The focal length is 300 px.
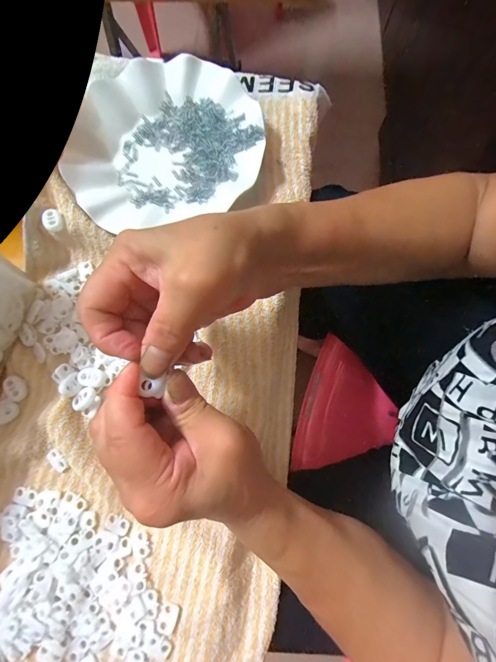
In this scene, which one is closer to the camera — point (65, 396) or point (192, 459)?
point (192, 459)

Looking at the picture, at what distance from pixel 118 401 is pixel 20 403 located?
169 mm

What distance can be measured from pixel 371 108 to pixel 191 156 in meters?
1.403

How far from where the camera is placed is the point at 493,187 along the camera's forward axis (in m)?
0.221

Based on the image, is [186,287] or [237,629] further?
[237,629]

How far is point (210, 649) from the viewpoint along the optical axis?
214mm

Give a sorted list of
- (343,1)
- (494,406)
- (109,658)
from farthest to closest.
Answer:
(343,1) → (109,658) → (494,406)

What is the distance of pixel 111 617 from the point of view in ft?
0.712

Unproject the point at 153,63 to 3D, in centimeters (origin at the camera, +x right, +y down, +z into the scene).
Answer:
(-9.3, -26.3, 29.5)

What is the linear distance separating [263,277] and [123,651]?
278 millimetres

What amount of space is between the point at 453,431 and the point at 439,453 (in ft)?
0.075

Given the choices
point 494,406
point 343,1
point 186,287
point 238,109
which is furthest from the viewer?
point 343,1

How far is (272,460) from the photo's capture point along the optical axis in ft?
0.869

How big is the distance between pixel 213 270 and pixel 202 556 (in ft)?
0.702

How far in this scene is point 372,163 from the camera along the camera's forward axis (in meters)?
0.978

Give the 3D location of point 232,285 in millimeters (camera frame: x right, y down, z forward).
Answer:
(-8, -24, 158)

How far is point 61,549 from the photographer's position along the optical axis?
8.84 inches

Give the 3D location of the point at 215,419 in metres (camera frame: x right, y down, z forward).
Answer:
(-0.018, 0.049, 0.168)

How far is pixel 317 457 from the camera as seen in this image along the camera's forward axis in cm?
45.0

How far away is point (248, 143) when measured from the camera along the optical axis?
27.5 centimetres

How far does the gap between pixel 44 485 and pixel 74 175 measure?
0.268 meters

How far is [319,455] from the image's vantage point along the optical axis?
17.70 inches

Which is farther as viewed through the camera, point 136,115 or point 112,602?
point 136,115
